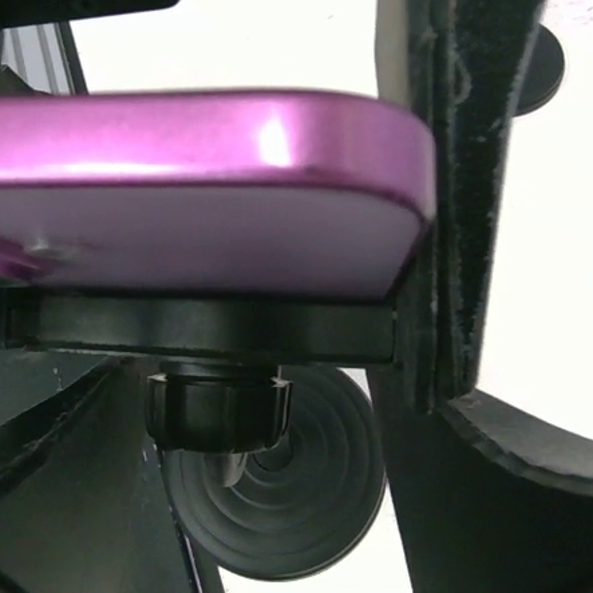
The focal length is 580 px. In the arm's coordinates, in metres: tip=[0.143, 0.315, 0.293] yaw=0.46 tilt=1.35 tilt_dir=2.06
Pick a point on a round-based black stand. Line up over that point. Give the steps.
Round-based black stand: pixel (284, 522)
Where the gripper would land: (317, 481)
Error right in the picture ≈ -0.024 m
Error up in the picture ≈ -0.026 m
Picture right, in the arm's axes = (cos(yaw), sin(yaw)) = (cos(0.46), sin(0.46)) = (0.896, 0.444)
Picture up, in the arm's axes = (-sin(yaw), cos(yaw)) = (-0.444, 0.896)
Move = error right × picture right + error up × picture up = -0.024 × (0.896, 0.444) + (-0.026) × (-0.444, 0.896) = (-0.010, -0.034) m
Goal = tip + move = (0.143, 0.315) + (-0.010, -0.034) = (0.133, 0.281) m
Distance to move = √((-0.010)² + (-0.034)²) = 0.035 m
Already lined up (within 0.02 m)? 0.035 ≥ 0.02, so no
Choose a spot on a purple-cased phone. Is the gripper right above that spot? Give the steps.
Purple-cased phone: pixel (244, 192)
Where the gripper would land: (317, 481)
Error right in the picture ≈ 0.014 m (measured in the arm's xy plane; from this camera angle, the point appears left of the landing spot)
Error up in the picture ≈ -0.027 m (measured in the arm's xy plane; from this camera angle, the point appears above the landing spot)
Picture right, in the arm's axes = (cos(yaw), sin(yaw)) = (cos(0.46), sin(0.46)) = (0.896, 0.444)
Picture up, in the arm's axes = (-sin(yaw), cos(yaw)) = (-0.444, 0.896)
Move = error right × picture right + error up × picture up = 0.014 × (0.896, 0.444) + (-0.027) × (-0.444, 0.896) = (0.025, -0.018) m
Goal = tip + move = (0.143, 0.315) + (0.025, -0.018) = (0.168, 0.297) m
Distance to move = √(0.025² + (-0.018)²) = 0.031 m
Lined up (within 0.02 m)? 0.031 ≥ 0.02, so no
